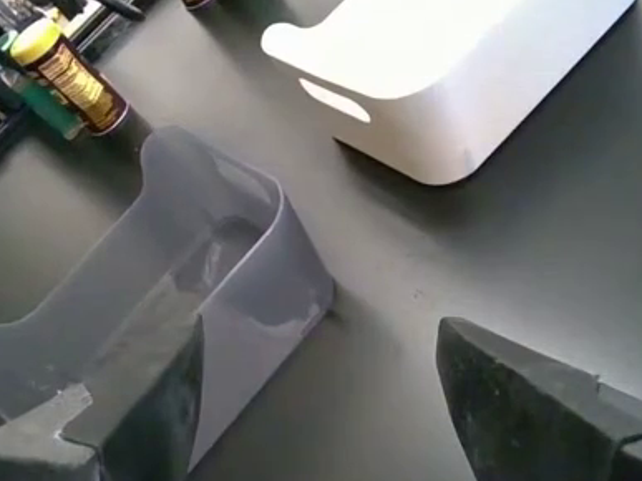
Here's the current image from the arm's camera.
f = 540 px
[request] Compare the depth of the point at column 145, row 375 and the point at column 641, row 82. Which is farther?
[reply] The point at column 641, row 82.
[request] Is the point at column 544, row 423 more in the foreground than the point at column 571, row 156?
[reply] yes
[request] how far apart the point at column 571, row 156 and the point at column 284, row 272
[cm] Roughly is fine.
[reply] 16 cm
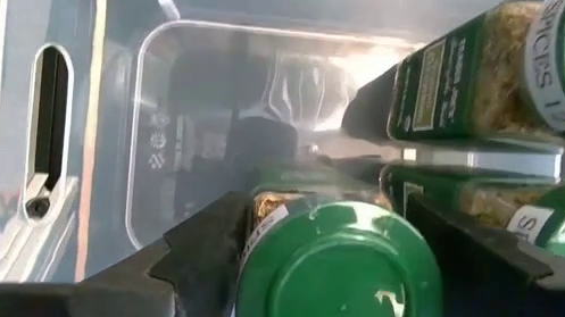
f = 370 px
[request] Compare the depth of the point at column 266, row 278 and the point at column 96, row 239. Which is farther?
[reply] The point at column 96, row 239.
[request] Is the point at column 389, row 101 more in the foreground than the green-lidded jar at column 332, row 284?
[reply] no
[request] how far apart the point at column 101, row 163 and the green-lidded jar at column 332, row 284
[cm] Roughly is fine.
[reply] 15 cm
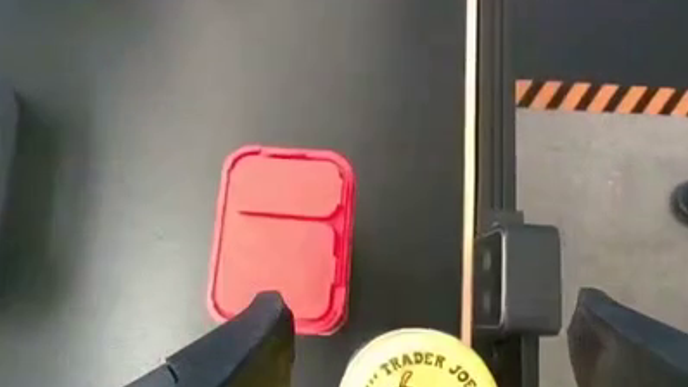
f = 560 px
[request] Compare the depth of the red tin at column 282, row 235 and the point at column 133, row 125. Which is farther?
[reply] The point at column 133, row 125.
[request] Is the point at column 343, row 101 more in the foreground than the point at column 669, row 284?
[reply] yes
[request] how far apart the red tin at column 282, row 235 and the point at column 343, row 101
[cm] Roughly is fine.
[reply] 12 cm
